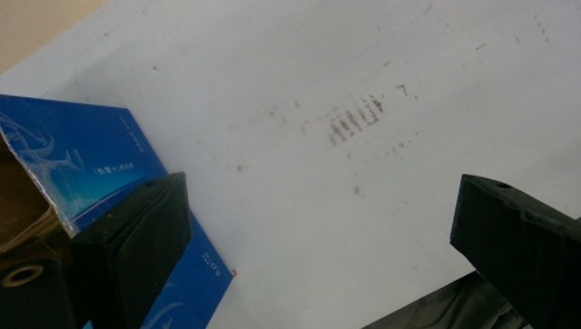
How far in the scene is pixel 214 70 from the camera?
0.350 m

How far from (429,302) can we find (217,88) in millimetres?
496

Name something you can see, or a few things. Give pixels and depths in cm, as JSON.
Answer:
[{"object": "white sheet", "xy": [343, 170], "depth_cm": 35.9}]

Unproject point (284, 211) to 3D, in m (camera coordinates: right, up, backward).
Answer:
(-0.008, -0.058, -0.367)

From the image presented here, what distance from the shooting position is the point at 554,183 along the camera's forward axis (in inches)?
13.80

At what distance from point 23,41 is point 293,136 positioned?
1.139 feet

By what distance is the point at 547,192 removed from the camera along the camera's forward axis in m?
0.352

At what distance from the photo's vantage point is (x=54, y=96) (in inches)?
14.22

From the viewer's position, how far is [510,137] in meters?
0.346

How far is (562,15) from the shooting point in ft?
1.072

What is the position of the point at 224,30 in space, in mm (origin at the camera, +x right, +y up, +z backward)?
(-78, 156, -344)

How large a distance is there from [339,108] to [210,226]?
21.4 centimetres

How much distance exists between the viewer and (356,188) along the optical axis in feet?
1.183

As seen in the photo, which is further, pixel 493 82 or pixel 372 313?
pixel 372 313

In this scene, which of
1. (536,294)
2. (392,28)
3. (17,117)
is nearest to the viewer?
(536,294)

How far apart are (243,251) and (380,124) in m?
0.230

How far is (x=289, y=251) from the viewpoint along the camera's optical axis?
0.374m

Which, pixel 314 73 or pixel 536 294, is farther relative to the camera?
pixel 314 73
